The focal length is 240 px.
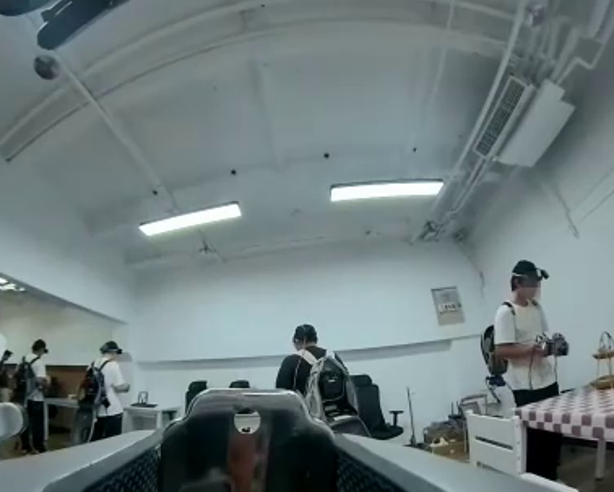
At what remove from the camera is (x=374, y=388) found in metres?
2.770

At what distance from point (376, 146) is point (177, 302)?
340.5cm

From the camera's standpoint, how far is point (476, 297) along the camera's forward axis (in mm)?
3404

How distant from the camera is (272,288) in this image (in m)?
3.489

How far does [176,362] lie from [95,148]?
303.4 centimetres

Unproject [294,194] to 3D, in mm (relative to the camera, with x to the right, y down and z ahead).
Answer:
(-142, -649, 3132)

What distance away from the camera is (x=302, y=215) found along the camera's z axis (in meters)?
3.426

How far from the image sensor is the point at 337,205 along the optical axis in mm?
3372

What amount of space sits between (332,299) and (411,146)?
2.131m

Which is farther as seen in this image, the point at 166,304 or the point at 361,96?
the point at 166,304

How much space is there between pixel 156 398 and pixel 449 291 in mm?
4649

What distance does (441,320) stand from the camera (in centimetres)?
325.5

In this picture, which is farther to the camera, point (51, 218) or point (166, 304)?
point (166, 304)

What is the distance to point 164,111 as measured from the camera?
1980 millimetres

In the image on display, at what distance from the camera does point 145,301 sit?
10.928ft

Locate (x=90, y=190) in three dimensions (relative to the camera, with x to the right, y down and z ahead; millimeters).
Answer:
(-2566, -852, 2330)

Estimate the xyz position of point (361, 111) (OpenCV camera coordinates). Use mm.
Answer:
(553, -1313, 2396)

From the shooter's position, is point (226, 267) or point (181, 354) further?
point (226, 267)

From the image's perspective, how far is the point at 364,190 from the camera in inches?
96.83

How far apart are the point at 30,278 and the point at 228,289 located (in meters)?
2.609

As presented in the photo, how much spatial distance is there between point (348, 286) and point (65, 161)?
12.720 feet
